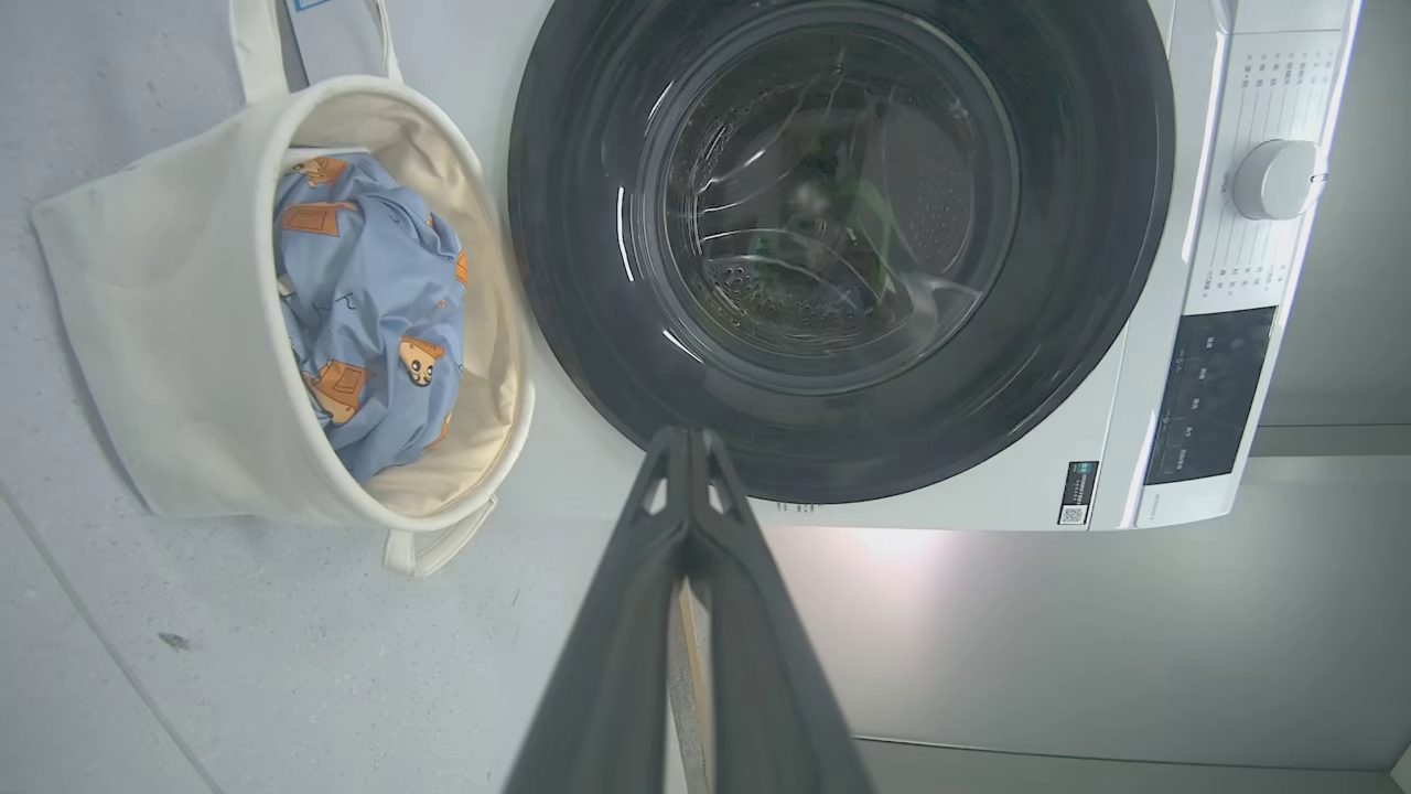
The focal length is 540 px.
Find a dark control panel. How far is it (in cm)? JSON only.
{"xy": [1208, 392], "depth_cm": 45.1}
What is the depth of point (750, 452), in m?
0.498
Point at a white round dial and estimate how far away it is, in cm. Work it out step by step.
Location: (1273, 179)
Endpoints: (1271, 219), (1275, 139)
Size in the image = sqrt((1275 - 1271)**2 + (219 - 139)**2) = 80 px
Physical size ~ 5.7 cm
Distance = focal length * physical size / size in the image = 540 * 5.7 / 80 = 38.5 cm
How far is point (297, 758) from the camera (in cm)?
49.7
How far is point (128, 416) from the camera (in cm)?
31.8
